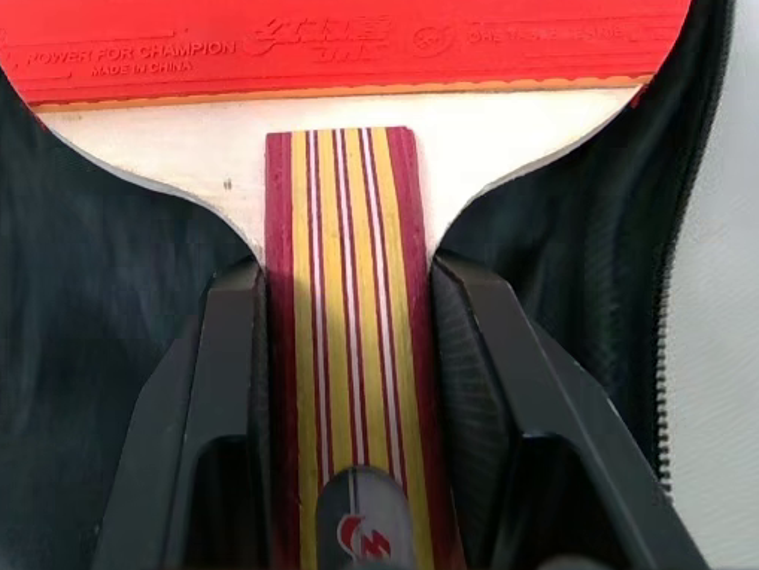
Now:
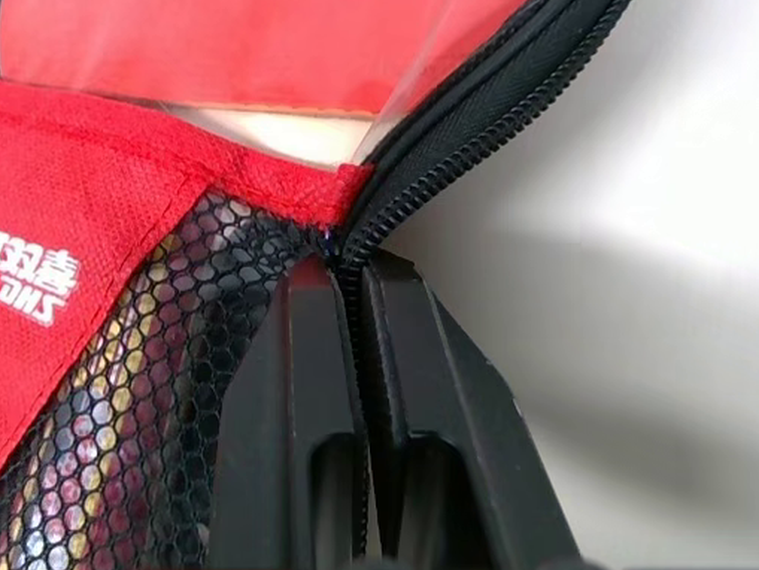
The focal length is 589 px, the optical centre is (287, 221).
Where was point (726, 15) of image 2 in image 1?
out of view
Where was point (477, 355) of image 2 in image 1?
on the gripper
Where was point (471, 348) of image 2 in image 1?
on the gripper
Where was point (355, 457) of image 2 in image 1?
on the gripper
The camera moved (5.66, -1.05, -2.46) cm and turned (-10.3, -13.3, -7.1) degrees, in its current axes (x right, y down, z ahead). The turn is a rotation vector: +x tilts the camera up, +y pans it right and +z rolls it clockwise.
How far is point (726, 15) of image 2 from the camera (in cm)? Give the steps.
Same point in image 1: out of view, so can't triangulate
Depth by eye ~ 10.4 cm
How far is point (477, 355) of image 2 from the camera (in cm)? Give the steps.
Same point in image 1: it moves with the camera, so can't triangulate
Depth by eye ~ 6.9 cm
